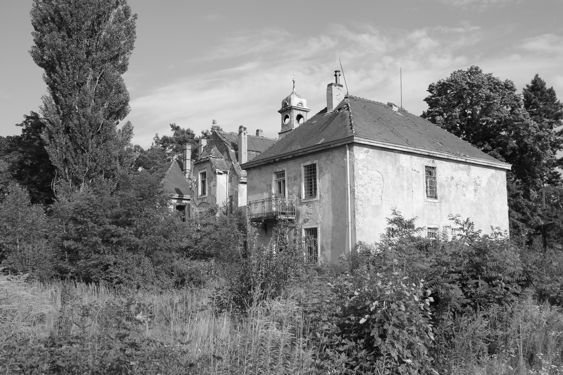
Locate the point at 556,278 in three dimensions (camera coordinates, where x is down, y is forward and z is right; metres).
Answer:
(2.04, 10.91, 6.17)

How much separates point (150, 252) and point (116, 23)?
1498 cm

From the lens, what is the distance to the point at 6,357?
5.91 metres

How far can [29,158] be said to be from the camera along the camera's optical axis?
2750 cm

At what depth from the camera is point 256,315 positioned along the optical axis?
875cm

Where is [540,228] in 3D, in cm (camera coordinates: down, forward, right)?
(348, 4106, 2191)

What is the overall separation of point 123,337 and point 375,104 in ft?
68.2

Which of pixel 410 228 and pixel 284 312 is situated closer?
pixel 284 312

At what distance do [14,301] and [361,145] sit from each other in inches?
547

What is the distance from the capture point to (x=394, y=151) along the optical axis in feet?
68.6

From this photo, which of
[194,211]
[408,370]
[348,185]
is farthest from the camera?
[194,211]

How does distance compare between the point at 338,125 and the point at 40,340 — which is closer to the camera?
the point at 40,340

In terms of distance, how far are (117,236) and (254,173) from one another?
9635 millimetres

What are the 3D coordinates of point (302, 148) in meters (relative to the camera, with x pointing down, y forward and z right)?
(-1.69, 21.25, 0.92)

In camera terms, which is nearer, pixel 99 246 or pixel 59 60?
pixel 99 246

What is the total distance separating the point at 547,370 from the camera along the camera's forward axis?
24.7 ft

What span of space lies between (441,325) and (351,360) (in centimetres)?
214

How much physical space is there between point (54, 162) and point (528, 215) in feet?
89.5

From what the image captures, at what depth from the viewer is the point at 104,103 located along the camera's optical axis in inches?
973

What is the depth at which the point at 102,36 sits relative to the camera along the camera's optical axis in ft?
82.0

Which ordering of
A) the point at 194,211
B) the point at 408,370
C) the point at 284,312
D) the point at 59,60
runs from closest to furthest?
the point at 408,370 → the point at 284,312 → the point at 59,60 → the point at 194,211

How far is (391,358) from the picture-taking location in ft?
21.2

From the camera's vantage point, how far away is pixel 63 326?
8305mm
